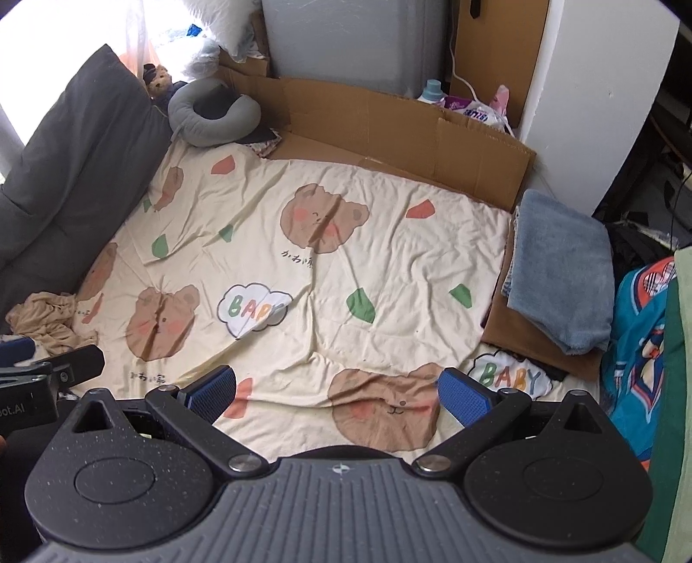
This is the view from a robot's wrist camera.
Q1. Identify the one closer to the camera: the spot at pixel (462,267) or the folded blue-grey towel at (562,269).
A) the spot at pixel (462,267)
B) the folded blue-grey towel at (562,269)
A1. B)

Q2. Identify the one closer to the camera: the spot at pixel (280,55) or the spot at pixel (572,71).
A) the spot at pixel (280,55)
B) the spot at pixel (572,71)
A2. B)

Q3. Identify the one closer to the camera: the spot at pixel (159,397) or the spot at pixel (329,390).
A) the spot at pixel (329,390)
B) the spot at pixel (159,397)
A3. B)

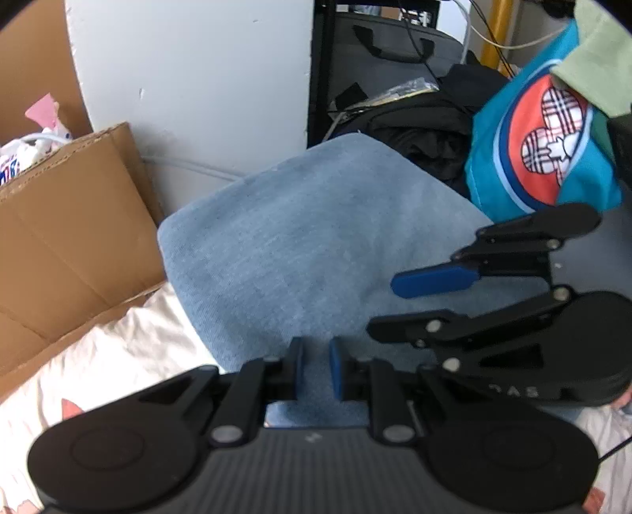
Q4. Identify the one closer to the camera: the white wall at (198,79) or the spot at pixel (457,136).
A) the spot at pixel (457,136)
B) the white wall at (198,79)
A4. B)

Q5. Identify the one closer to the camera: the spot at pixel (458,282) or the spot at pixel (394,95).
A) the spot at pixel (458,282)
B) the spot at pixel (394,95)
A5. A)

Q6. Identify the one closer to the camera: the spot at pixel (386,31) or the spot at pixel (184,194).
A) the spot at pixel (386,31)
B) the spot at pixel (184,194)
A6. B)

